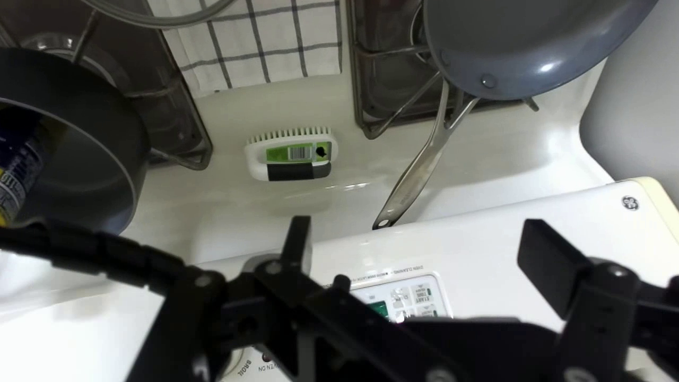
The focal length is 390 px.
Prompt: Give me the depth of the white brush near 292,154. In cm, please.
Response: Approximately 44.9 cm.

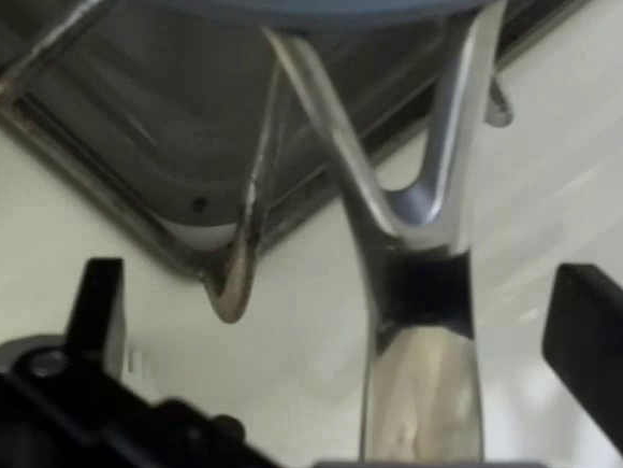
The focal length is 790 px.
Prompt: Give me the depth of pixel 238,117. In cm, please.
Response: Approximately 24.6 cm.

